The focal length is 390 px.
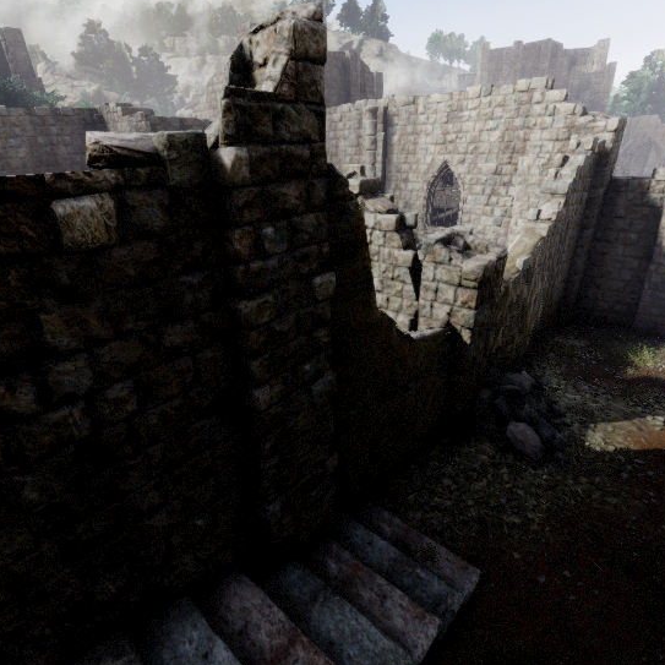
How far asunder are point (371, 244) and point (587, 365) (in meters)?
8.77

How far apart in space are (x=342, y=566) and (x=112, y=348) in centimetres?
477

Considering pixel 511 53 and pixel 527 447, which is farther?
pixel 511 53

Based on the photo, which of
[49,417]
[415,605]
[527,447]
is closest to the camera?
[49,417]

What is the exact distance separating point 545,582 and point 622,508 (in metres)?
2.63

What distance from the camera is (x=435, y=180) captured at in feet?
60.8

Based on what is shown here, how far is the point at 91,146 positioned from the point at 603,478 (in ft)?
34.5

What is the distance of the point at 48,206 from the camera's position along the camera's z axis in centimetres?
285

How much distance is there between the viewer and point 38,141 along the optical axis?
58.1 ft

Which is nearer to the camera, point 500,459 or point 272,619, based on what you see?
point 272,619

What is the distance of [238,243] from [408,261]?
20.7ft

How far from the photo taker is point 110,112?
1807 cm

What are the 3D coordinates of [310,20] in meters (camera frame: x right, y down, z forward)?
(-0.21, -3.02, 3.74)

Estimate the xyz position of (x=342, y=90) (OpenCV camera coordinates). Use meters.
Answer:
(0.75, -18.89, 30.19)

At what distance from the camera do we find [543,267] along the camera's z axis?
1274cm

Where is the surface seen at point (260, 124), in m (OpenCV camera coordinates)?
(-0.67, -1.95, 3.62)

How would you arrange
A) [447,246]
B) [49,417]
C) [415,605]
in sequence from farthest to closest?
[447,246] → [415,605] → [49,417]

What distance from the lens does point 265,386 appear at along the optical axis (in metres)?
4.54

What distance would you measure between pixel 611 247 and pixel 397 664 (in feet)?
54.3

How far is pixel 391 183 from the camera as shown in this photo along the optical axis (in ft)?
65.7

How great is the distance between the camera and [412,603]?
5505mm

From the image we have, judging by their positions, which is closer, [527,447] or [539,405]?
[527,447]

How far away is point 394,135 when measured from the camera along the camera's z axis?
750 inches
